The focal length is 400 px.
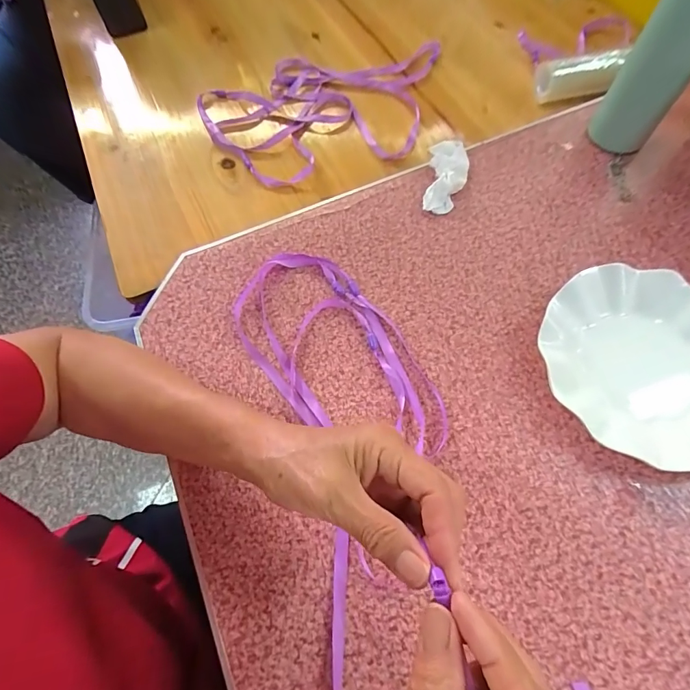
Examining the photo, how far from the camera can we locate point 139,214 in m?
0.507

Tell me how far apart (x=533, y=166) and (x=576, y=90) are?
16.2 cm

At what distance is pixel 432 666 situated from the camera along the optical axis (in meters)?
0.172

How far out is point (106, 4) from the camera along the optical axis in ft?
2.081

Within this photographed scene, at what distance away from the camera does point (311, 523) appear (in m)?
0.318

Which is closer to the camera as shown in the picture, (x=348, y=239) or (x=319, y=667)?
(x=319, y=667)

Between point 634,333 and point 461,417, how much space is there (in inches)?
7.11

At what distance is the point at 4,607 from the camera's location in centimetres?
20.2

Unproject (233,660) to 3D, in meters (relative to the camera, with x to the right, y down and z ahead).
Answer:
(-0.079, 0.223, 0.282)

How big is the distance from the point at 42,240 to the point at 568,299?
1622mm

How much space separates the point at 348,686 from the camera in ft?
0.903

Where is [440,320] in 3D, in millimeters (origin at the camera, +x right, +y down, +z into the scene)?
(93, -24, 390)

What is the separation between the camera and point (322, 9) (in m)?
0.759

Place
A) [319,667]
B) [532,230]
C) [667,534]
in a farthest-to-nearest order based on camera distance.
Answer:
1. [532,230]
2. [667,534]
3. [319,667]

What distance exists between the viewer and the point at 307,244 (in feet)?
1.422

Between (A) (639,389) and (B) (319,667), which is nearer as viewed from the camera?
(B) (319,667)

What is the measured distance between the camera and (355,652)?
28.3 cm

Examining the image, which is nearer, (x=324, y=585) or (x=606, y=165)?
(x=324, y=585)

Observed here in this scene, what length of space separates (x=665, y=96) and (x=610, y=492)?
1.321ft

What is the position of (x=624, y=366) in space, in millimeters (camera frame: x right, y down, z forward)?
(250, 19, 357)

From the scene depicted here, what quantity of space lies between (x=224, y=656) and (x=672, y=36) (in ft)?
2.128

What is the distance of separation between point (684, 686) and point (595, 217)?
0.406 m

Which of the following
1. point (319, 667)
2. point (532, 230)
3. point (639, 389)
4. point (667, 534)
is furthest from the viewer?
point (532, 230)
